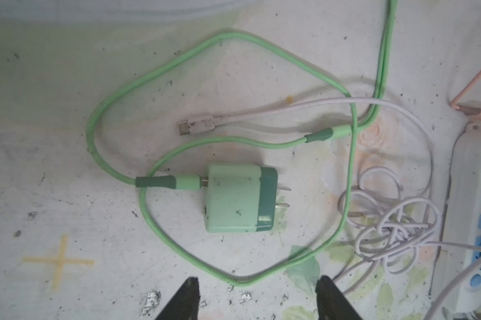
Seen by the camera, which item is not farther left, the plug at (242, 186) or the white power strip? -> The white power strip.
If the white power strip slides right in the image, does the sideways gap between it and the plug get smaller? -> No.
